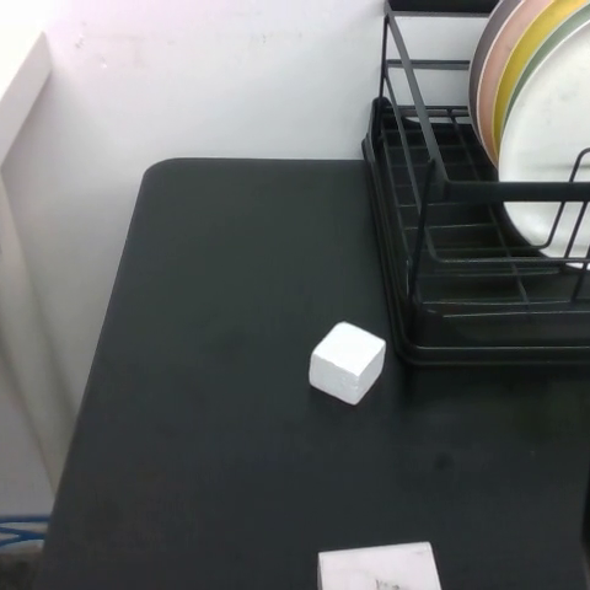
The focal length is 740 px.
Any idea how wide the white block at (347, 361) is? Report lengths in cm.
approximately 4.2 cm

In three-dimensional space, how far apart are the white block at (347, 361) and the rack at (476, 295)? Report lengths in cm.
approximately 12.9 cm

